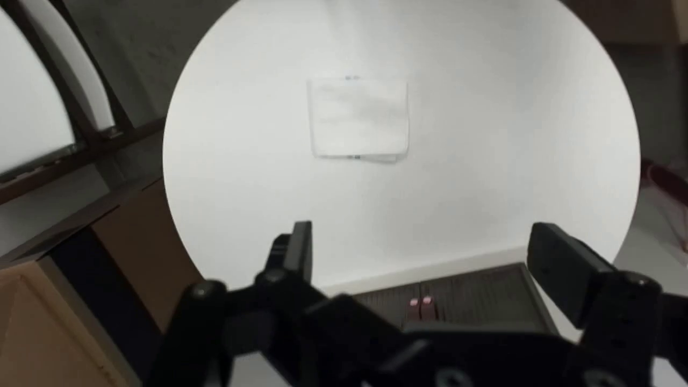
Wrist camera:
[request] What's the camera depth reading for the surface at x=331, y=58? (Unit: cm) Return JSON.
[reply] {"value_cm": 66.7}
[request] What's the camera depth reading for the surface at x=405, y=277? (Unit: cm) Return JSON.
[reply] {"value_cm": 81.5}
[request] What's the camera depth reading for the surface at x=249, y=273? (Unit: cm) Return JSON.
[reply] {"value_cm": 90.0}
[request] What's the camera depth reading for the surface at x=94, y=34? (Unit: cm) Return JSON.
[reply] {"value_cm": 149.5}
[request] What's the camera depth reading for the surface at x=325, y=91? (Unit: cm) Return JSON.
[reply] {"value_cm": 68.5}
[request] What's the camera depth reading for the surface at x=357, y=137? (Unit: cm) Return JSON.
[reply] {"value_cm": 70.4}
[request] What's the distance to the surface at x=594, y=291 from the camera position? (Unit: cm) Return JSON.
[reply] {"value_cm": 12.0}
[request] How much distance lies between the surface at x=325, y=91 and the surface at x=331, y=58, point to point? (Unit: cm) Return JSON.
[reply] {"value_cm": 5.6}
